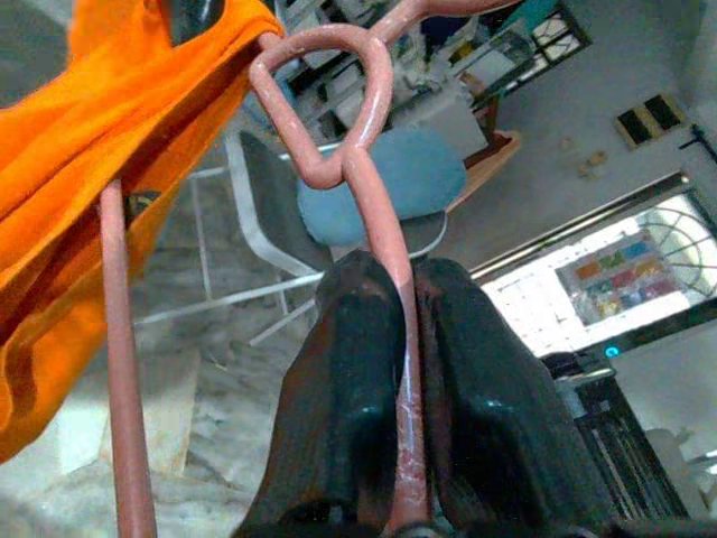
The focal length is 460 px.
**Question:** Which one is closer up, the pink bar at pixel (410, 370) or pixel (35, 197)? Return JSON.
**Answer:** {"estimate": "pink bar at pixel (410, 370)"}

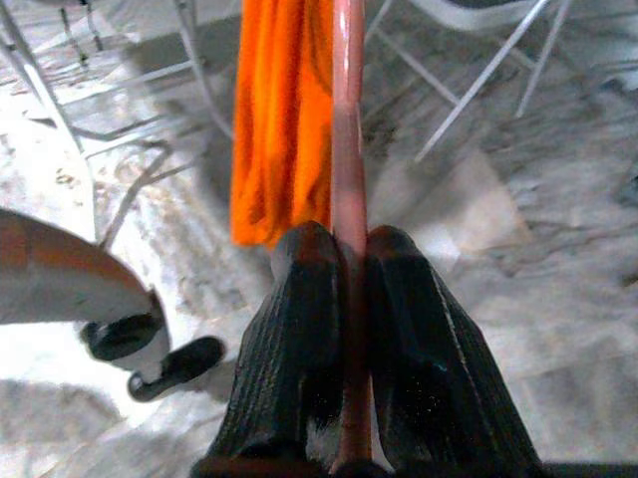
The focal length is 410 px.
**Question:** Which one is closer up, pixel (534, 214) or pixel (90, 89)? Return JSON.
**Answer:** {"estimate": "pixel (534, 214)"}

